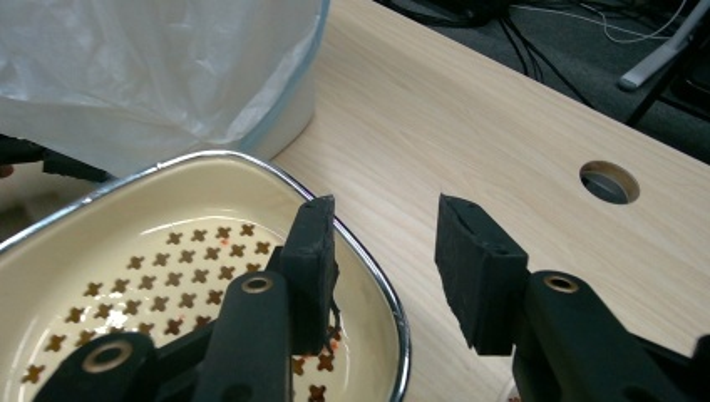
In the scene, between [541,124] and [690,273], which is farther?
[541,124]

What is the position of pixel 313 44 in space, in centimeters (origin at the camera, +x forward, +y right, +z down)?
(25.4, -2.8, -11.0)

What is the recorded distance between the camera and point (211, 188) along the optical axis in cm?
16.8

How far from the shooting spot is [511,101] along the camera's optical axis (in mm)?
383

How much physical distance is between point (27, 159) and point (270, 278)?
1.002 feet

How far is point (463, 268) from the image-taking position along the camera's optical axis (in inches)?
3.36

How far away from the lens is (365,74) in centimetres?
40.5

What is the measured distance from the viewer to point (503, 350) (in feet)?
0.258

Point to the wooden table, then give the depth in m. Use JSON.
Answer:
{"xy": [468, 126], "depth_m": 0.360}

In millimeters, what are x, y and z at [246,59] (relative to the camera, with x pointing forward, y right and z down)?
(216, -64, -85)

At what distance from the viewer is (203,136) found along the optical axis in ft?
0.773

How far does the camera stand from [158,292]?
153 millimetres

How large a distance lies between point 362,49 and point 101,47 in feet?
1.017

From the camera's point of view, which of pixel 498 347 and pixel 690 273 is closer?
pixel 498 347

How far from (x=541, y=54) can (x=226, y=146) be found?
1.609 metres

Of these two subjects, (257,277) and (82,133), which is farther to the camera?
(82,133)

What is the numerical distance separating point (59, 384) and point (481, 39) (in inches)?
68.93

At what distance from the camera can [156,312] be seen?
0.486ft

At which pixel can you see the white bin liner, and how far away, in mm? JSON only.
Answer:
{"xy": [159, 67], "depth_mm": 194}
